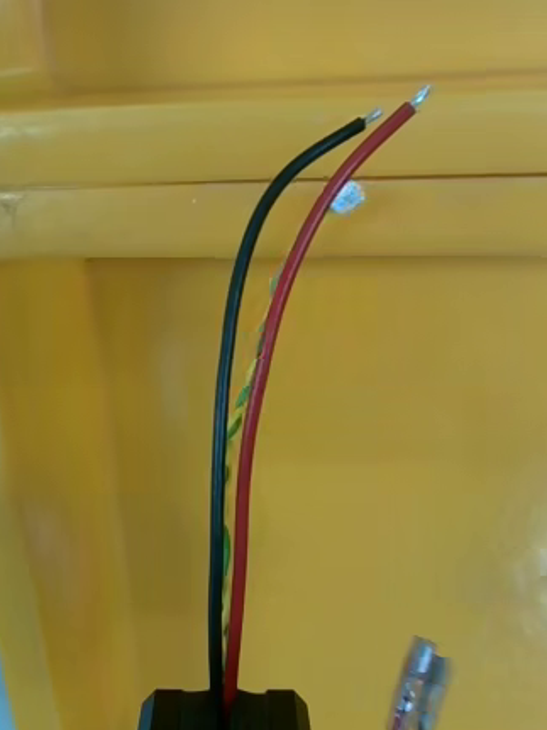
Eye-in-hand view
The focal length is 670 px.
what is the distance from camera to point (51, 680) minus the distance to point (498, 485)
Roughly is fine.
-4 cm

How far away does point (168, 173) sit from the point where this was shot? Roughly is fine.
13 cm

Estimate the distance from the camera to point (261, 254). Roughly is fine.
14 cm

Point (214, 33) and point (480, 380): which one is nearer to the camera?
point (214, 33)

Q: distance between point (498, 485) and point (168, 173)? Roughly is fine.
16 cm

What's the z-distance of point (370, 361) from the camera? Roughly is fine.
22 cm

